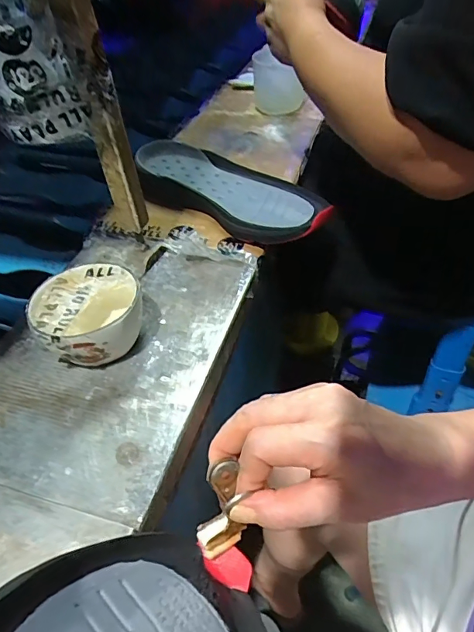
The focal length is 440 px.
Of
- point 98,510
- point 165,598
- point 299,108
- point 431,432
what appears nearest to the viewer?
point 165,598

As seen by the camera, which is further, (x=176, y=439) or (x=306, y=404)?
(x=176, y=439)

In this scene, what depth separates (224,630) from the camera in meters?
0.221

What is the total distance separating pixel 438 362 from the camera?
28.08 inches

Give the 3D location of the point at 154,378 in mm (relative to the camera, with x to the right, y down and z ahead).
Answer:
(-81, 61, 438)

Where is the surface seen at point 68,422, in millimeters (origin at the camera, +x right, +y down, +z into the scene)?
(-155, 98, 410)

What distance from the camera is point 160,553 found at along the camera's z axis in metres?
0.240

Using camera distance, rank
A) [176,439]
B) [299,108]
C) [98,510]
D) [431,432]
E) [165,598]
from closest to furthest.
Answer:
1. [165,598]
2. [431,432]
3. [98,510]
4. [176,439]
5. [299,108]

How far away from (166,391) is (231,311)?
118 millimetres

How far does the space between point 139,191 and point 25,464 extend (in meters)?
0.300

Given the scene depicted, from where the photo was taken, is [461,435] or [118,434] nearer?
[461,435]

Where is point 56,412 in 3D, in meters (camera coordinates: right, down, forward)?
(-0.170, 0.092, 0.420)

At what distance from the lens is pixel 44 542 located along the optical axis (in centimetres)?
33.6

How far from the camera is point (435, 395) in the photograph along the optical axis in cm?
76.4

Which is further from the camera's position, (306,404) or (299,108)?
(299,108)

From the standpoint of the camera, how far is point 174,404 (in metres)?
0.415

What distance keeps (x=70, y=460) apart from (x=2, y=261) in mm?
457

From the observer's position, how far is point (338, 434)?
0.688 feet

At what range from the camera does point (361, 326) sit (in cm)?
118.7

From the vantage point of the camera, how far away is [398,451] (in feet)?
0.738

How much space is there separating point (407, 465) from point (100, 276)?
35.3 centimetres

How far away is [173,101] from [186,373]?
3.032 feet

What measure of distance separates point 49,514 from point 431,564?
1.082 feet
